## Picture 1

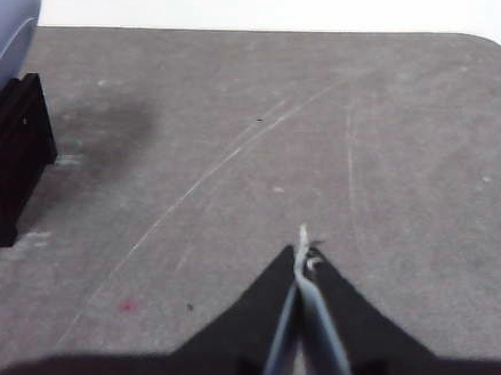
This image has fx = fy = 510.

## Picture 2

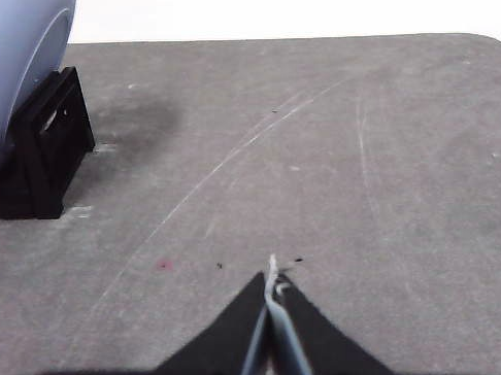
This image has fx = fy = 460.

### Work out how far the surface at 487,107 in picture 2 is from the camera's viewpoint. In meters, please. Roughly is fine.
0.51 m

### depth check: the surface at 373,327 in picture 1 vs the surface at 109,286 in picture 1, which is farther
the surface at 109,286 in picture 1

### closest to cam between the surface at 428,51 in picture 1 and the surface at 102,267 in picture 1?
the surface at 102,267 in picture 1

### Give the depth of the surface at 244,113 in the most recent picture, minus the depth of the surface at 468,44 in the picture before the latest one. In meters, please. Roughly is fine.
-0.22 m

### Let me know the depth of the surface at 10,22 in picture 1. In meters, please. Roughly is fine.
0.32 m

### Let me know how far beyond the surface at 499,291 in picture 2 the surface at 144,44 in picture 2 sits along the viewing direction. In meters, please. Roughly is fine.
0.45 m

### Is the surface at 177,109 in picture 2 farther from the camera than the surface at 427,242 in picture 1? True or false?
true

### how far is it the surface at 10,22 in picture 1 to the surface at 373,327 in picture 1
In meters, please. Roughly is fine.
0.30 m

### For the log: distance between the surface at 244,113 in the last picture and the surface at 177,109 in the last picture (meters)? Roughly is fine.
0.07 m

